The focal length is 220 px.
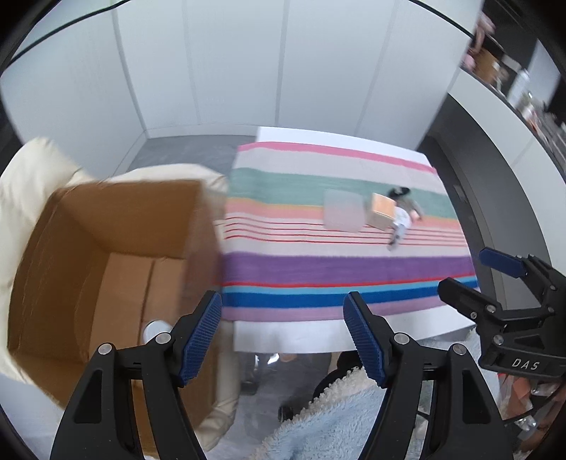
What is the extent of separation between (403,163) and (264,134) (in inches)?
16.11

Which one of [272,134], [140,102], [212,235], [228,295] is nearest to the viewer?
[212,235]

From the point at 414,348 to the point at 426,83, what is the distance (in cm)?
131.0

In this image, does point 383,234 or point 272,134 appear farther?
point 272,134

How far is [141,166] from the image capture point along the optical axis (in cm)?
107.6

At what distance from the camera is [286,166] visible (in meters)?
0.479

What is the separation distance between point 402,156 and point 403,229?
31.2 cm

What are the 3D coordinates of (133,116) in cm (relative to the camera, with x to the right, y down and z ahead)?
(-93.5, -77.2, 96.9)

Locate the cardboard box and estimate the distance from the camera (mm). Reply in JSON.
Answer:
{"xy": [106, 255], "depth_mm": 371}

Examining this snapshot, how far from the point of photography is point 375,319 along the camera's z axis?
0.291 ft

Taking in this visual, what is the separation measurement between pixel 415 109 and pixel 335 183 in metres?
0.988

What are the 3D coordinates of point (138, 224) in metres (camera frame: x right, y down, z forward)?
(-0.221, -0.024, 0.285)

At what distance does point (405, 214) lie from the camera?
428 millimetres

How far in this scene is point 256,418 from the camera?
0.574 meters

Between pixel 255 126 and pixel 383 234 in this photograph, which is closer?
pixel 383 234

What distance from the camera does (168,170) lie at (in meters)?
0.360

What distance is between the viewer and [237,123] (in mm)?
1149

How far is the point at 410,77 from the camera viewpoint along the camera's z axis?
0.735 metres

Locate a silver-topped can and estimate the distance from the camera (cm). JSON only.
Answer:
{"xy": [153, 329], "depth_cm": 26.9}

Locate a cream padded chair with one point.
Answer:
(21, 184)
